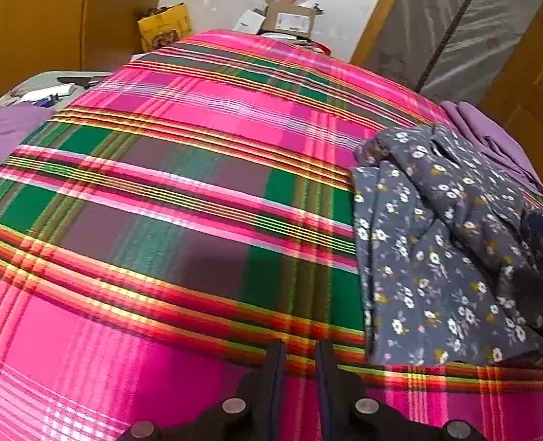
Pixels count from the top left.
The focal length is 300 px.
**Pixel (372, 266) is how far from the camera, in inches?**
6.5

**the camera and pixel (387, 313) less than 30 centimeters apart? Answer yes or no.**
Yes.

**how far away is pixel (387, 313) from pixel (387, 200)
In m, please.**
0.078

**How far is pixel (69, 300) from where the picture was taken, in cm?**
11.7

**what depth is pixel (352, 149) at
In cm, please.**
27.0

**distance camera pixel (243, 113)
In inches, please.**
10.5

